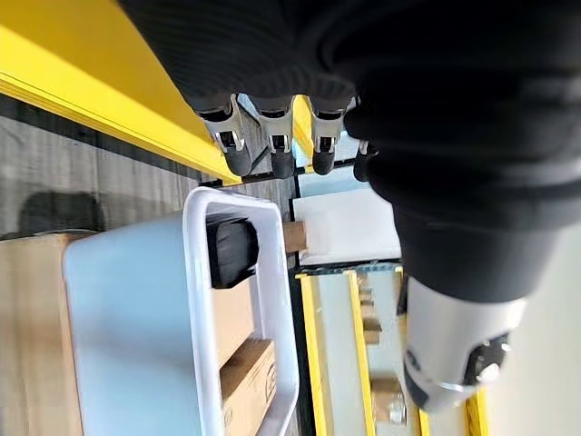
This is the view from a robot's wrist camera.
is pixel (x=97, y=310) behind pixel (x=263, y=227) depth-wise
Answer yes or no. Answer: No
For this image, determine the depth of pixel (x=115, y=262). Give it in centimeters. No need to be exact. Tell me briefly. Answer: 36 cm.
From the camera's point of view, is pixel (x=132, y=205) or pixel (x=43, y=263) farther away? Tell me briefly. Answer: Pixel (x=132, y=205), I'd say.
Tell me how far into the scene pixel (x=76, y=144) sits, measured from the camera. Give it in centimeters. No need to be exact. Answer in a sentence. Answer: Pixel (x=76, y=144) sits about 59 cm away.
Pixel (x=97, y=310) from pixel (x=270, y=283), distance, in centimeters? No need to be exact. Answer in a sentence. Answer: That's roughly 32 cm.
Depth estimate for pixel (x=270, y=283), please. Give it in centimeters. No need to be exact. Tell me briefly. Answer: Somewhere near 63 cm.
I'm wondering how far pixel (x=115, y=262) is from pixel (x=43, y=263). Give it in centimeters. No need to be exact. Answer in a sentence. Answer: That's roughly 14 cm.
